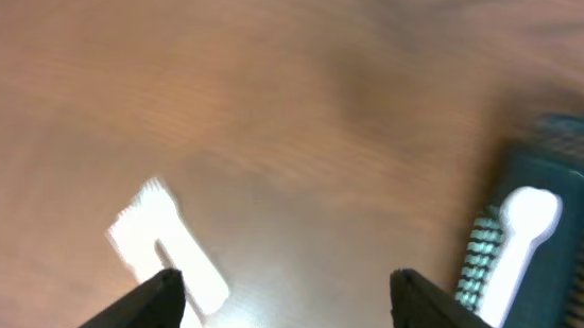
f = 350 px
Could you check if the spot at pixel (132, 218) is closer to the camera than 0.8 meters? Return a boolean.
True
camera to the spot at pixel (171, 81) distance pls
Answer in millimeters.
408 millimeters.
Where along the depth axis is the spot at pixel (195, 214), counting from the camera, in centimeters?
38.6 centimeters.
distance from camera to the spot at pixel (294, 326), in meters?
0.367 meters.
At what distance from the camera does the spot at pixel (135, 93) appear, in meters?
0.407 meters.
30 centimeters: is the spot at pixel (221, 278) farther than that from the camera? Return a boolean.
True
